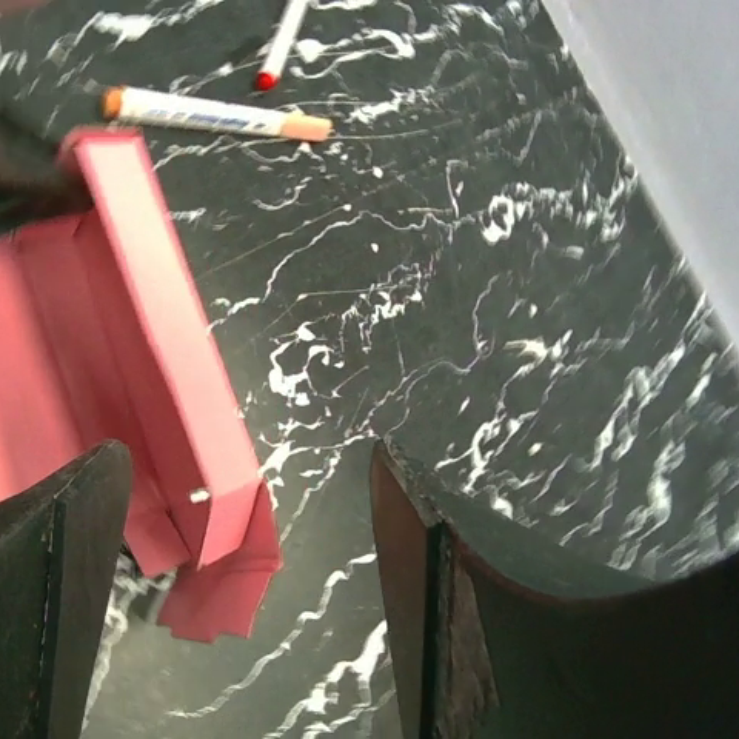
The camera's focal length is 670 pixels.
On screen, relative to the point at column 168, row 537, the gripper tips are higher.
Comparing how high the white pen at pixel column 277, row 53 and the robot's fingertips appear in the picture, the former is higher.
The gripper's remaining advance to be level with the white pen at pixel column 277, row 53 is 0.282 m.
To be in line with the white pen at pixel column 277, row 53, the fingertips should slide 0.010 m to the right.
